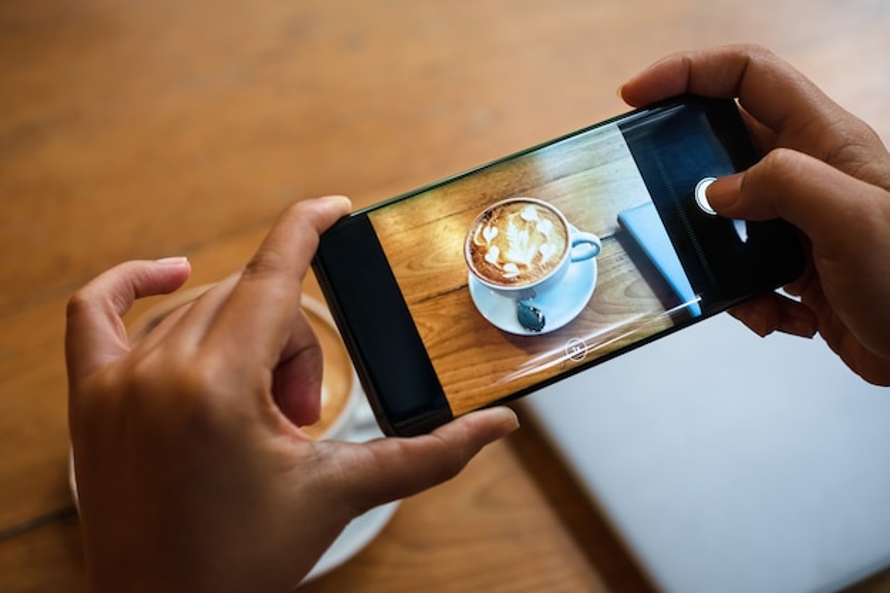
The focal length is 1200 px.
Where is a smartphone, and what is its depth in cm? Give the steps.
Location: (548, 263)
Endpoints: (343, 336), (757, 157)
Size in the image = √((757 − 343)² + (336 − 157)²) = 451 px
True size ≈ 14.7 cm
Depth = focal length × true size ÷ size in the image = 1200 × 14.7 ÷ 451 = 39.1 cm
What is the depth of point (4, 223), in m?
0.49
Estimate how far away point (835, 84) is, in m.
0.50
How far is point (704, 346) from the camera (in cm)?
43.8
